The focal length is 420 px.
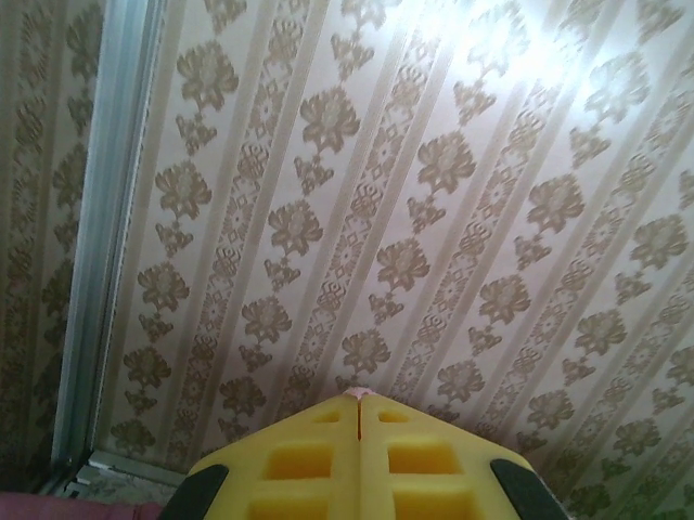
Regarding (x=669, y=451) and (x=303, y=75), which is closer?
(x=303, y=75)

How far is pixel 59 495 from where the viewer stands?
1.895 ft

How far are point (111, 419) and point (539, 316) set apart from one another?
0.639m

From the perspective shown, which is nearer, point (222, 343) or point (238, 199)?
point (238, 199)

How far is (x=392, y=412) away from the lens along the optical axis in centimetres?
8.2

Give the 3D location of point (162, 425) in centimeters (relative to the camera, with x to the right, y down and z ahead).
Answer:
(-28.6, 25.0, 63.6)

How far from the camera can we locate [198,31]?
17.49 inches

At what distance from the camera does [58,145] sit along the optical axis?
1.333ft

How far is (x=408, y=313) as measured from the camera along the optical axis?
55.6 cm

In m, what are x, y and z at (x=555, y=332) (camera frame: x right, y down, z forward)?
(0.272, 0.095, 0.558)

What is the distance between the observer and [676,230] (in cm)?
50.4

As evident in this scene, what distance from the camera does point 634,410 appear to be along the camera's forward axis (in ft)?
1.963

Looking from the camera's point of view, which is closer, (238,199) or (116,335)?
(238,199)

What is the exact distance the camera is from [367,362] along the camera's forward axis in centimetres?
58.5

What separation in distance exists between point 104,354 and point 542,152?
0.631 m

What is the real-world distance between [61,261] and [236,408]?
0.307 meters

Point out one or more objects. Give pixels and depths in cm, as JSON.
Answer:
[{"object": "patterned wallpaper", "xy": [434, 164], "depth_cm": 48.6}]

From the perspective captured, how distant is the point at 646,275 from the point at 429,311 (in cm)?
27.4
